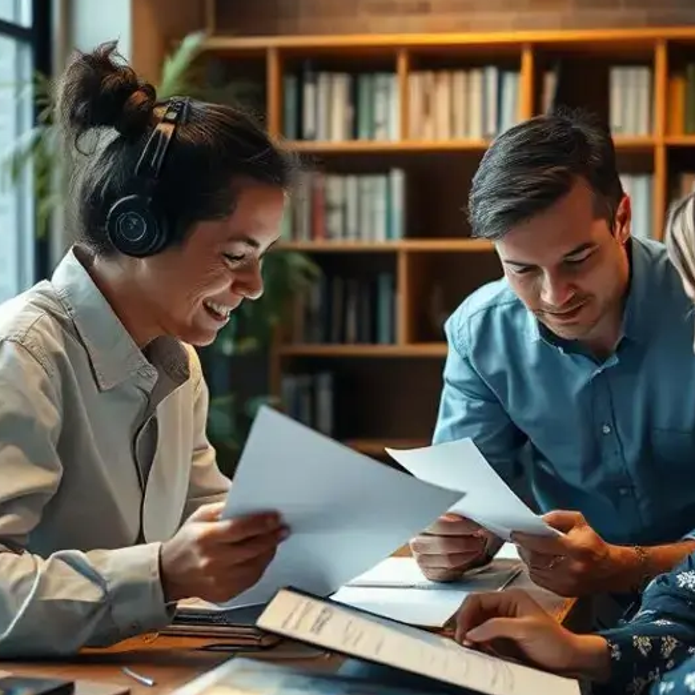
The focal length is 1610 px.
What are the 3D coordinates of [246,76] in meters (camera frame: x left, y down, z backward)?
(0.35, -0.95, -5.70)

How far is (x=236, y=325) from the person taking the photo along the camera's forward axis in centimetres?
514

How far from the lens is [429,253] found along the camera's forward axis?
5.63 meters

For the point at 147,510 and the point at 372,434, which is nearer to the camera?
the point at 147,510

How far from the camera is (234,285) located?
2143mm

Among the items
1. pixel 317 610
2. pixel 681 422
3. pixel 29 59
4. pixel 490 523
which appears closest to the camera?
pixel 317 610

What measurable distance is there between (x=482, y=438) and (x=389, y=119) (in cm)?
287

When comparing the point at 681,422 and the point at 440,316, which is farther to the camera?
the point at 440,316

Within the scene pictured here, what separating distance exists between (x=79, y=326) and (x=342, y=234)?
3.56m

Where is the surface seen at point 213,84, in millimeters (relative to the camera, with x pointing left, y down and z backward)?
(452, -891, -5487)

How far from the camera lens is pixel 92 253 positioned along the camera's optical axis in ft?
6.78

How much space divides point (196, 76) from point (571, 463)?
10.4 feet

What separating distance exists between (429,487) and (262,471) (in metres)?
0.16

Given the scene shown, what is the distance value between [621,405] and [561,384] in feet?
0.36

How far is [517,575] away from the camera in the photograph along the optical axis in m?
2.18

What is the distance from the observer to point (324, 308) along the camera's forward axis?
5545mm

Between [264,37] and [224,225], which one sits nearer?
[224,225]

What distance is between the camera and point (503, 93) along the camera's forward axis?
534cm

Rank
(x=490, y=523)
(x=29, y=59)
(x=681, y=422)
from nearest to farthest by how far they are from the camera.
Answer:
(x=490, y=523), (x=681, y=422), (x=29, y=59)

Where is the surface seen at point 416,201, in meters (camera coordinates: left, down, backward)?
(-0.24, -0.52, -5.68)

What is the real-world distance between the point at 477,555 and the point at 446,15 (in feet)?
12.7

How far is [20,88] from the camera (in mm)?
5085

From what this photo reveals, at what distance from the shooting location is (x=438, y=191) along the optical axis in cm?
567
